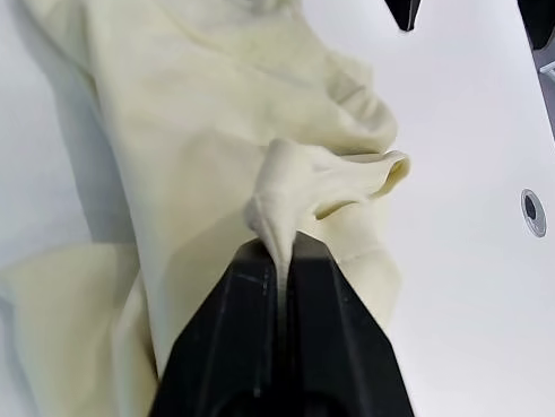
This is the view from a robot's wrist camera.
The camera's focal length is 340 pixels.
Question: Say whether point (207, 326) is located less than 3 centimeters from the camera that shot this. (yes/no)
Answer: no

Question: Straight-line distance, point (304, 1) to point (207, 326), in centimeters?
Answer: About 28 centimeters, straight-line.

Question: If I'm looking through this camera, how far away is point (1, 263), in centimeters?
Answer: About 13 centimeters from the camera.

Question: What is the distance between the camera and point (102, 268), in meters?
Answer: Somewhere near 0.13 meters.

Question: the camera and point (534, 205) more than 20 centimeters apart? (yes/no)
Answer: yes

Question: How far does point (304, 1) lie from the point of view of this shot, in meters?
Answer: Maybe 0.27 meters.

